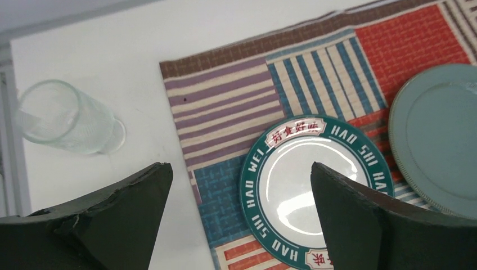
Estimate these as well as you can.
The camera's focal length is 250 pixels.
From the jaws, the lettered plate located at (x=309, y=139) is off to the right as seen in the photo.
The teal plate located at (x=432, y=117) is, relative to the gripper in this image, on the right.
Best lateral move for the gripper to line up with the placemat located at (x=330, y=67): right.
